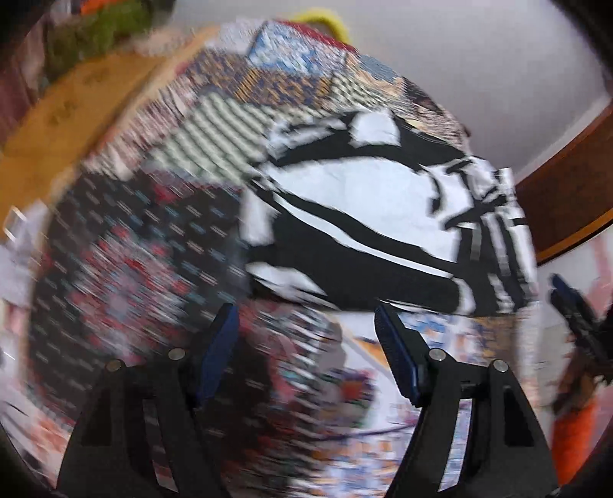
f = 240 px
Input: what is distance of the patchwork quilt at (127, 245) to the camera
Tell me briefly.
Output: Somewhere near 15.1 centimetres.
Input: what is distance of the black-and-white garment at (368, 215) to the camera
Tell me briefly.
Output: About 20.9 centimetres from the camera.
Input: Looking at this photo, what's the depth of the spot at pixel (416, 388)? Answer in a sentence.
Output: The depth is 6.0 centimetres.
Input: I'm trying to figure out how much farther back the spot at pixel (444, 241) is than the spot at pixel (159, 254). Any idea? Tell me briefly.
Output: Around 6.1 centimetres deeper.
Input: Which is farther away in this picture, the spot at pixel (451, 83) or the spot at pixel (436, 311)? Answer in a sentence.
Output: The spot at pixel (451, 83) is deeper.
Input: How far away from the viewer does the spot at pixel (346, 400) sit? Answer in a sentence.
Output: That's 13.1 centimetres.
